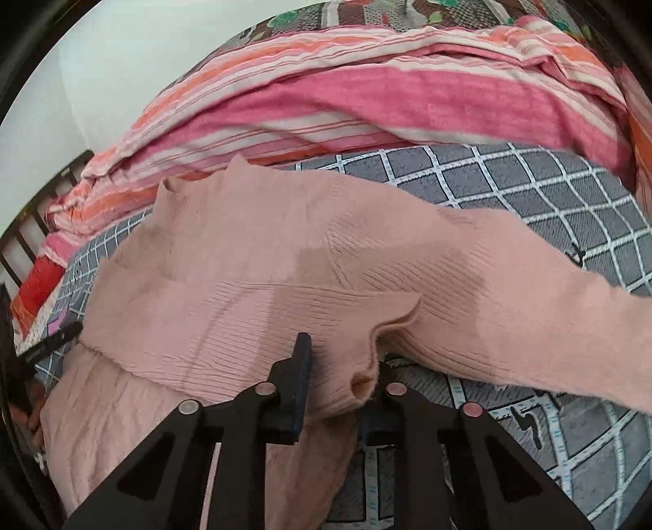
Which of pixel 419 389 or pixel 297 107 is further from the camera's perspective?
pixel 297 107

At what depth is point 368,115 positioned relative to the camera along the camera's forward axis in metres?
0.214

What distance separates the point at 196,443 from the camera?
5.4 centimetres

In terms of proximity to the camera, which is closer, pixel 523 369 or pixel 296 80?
pixel 523 369

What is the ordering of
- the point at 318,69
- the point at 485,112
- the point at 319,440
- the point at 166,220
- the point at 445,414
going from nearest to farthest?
the point at 445,414, the point at 319,440, the point at 485,112, the point at 318,69, the point at 166,220

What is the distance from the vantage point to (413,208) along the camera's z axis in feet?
0.570

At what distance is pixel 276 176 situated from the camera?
226mm

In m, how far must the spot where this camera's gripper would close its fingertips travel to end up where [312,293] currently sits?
0.032

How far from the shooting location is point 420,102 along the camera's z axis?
19.6 centimetres

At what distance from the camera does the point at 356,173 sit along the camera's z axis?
0.214m

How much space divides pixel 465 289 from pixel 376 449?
88mm

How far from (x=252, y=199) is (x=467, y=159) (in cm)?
20.3

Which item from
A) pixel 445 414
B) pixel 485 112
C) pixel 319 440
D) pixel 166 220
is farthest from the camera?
pixel 166 220

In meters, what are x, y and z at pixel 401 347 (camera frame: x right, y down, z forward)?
(0.033, 0.033, 0.112)

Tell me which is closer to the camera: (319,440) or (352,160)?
(319,440)

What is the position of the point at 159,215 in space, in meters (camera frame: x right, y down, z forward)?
(-0.218, -0.079, 0.260)

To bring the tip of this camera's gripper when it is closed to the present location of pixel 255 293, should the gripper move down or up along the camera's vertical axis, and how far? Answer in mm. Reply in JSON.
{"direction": "up", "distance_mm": 26}

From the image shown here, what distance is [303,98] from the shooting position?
21.9 centimetres

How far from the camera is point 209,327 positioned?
146mm

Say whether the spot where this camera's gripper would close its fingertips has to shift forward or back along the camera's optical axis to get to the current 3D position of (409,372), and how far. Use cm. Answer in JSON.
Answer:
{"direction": "back", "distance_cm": 2.1}

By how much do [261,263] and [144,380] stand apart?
0.429ft

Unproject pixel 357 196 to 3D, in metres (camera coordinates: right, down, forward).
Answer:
(0.021, -0.065, 0.195)

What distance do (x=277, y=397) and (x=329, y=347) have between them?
0.129 ft

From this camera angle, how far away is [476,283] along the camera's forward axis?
0.115 meters

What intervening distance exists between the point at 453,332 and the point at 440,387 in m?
0.027

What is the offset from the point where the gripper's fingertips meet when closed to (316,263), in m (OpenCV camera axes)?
(-0.011, -0.046, 0.040)

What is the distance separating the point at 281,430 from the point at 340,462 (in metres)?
0.048
